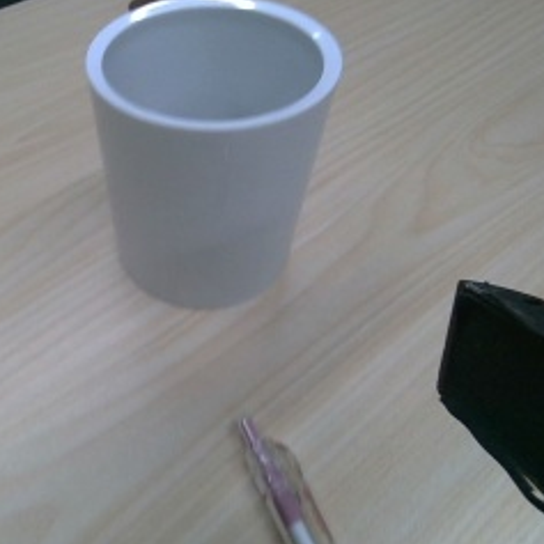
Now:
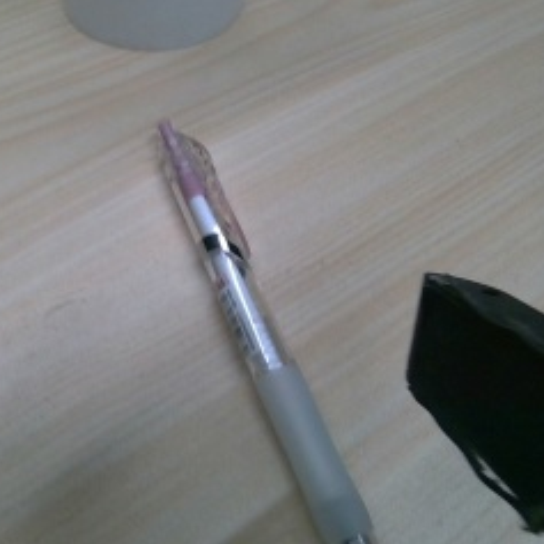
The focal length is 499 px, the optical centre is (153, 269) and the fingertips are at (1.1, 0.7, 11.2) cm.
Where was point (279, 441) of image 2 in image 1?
out of view
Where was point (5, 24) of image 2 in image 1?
[68, 282]
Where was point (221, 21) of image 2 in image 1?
[277, 273]
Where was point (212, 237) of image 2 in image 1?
out of view
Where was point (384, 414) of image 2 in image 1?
out of view
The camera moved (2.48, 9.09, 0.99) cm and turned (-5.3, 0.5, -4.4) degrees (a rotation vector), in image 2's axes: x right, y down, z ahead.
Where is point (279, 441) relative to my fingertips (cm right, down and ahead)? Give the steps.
Same point in image 1: out of view, so can't triangulate
Depth by eye ≈ 12.2 cm
Right of the camera = (x - centre x) × depth / focal length = (279 - 153) × 12.2 / 499 = 3.1 cm
Down from the camera = (y - centre y) × depth / focal length = (441 - 269) × 12.2 / 499 = 4.2 cm
From the fingertips = (right, down, depth) - fingertips = (3.1, 4.2, 12.2) - (1.1, 0.7, 11.2) = (2.0, 3.5, 1.0) cm
Is that point where the fingertips would close? no
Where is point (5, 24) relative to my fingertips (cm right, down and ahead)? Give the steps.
Same point in image 1: (68, 282)
Lens distortion: small
Without the rotation = (68, 282) rotated by (5.3, -0.5, 4.4) degrees = (64, 229)
Shift in y = 229 - 24 = 205 px
Pixels from centre = 229 - 269 = -40 px
Depth = (focal length × move down - pixels from centre × move ahead) / shift = (499 × 9.09 - (-40) × 0.99) / 205 = (4535.91 - (-39.6)) / 205 = 4575.51 / 205 = 22.3 cm
Right of the camera ≈ -6.7 cm
Down from the camera ≈ -11.1 cm
From the fingertips = (right, down, depth) - fingertips = (-6.7, -11.1, 22.3) - (1.1, 0.7, 11.2) = (-7.8, -11.8, 11.1) cm
Is that point where the fingertips would close? no
